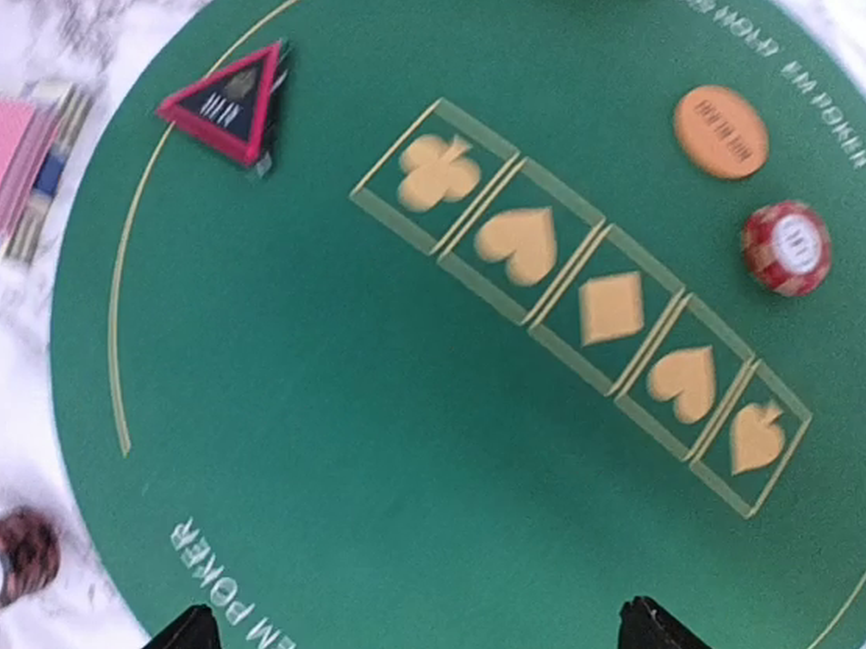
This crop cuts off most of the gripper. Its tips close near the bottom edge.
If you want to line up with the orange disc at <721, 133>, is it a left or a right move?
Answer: My answer: right.
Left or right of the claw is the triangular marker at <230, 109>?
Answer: Left, that's it.
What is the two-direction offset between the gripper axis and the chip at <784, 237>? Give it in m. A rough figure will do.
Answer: The in-plane displacement from the gripper axis to the chip at <784, 237> amounts to 0.16 m right and 0.05 m up.
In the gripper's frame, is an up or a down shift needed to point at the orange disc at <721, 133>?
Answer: For pointing at the orange disc at <721, 133>, the required vertical shift in the end effector's frame is up.
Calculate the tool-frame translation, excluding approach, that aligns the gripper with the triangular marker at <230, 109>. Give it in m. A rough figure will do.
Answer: The gripper should go 0.08 m left and 0.10 m up.
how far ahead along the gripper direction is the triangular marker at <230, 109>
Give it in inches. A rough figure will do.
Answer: 7 in or so.
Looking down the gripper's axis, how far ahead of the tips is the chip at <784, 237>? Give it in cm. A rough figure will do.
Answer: 14 cm or so.
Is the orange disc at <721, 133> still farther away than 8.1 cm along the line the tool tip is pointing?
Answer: yes
